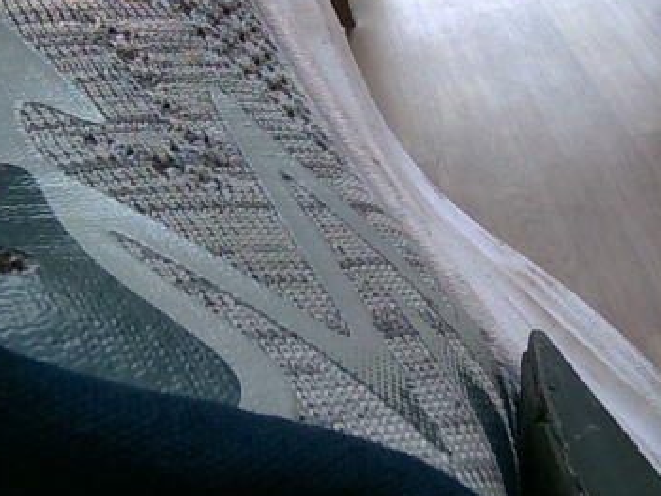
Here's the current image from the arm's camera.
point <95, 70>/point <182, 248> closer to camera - point <182, 248>
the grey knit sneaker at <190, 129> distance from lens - 97 mm
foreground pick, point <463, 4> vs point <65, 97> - point <65, 97>
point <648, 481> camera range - 69 mm
